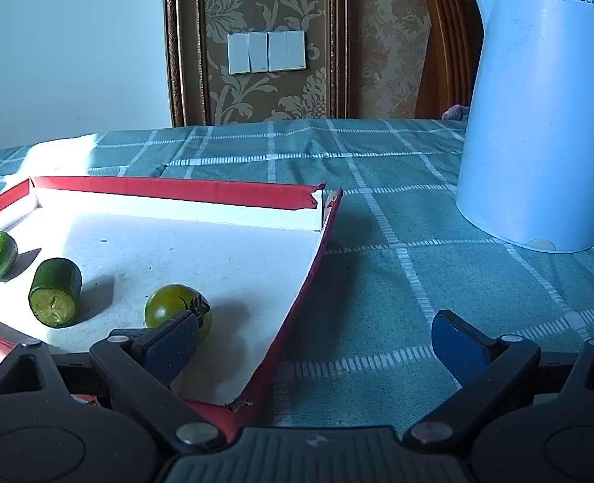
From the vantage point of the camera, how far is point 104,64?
0.747 m

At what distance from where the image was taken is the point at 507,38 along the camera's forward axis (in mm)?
243

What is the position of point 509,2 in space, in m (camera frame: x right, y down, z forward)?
(0.158, -0.178, 0.228)

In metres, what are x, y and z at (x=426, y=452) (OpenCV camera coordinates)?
(0.020, 0.033, 0.054)

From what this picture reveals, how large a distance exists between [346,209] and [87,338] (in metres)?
0.231

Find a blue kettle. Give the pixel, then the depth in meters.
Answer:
(549, 104), 0.236 meters

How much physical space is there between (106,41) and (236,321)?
79.0 centimetres

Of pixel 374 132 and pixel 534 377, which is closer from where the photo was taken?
pixel 534 377

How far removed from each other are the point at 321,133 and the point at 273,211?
27.2 centimetres

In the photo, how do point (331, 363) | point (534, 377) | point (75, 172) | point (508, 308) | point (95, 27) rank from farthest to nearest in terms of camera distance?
point (95, 27), point (75, 172), point (508, 308), point (331, 363), point (534, 377)

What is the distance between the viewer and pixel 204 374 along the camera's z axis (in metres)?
0.189

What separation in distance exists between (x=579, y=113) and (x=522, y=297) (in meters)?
0.143

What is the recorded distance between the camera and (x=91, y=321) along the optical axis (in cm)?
22.1

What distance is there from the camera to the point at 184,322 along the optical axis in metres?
0.120

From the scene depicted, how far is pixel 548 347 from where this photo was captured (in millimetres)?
190

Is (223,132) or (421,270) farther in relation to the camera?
(223,132)

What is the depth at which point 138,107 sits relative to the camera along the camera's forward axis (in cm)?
81.3

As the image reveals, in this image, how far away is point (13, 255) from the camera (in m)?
0.260
